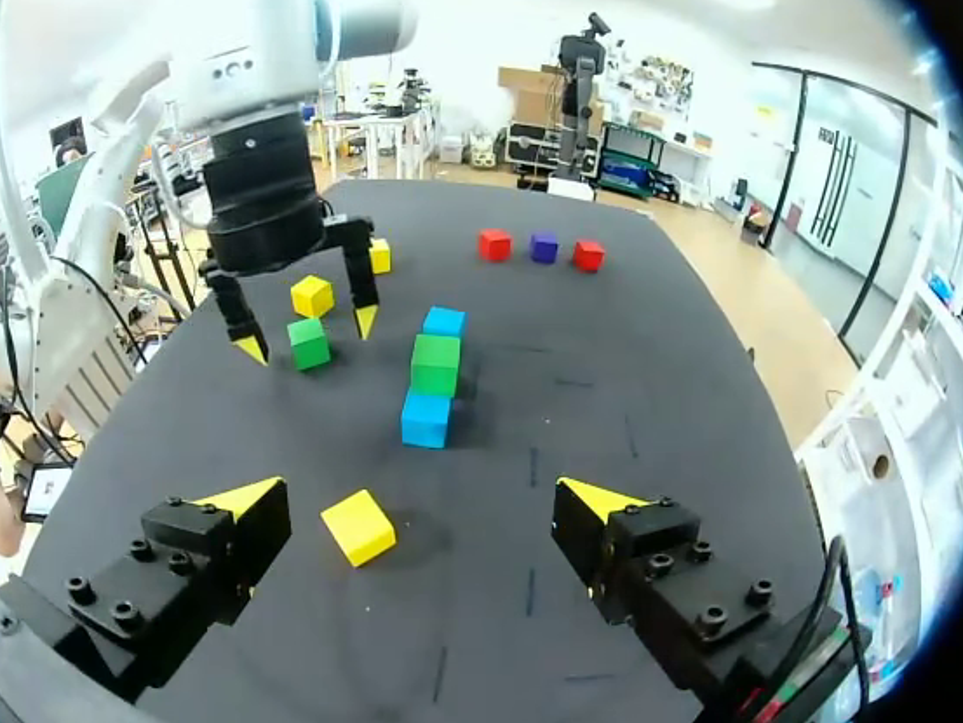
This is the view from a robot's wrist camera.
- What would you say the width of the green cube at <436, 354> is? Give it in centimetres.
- 3.0 centimetres.
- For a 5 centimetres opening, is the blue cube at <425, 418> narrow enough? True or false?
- True.
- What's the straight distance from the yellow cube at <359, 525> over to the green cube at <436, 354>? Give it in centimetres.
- 11.6 centimetres.
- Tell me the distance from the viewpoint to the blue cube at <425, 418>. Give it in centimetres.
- 23.6 centimetres.
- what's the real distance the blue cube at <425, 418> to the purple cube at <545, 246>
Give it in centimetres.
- 31.2 centimetres.
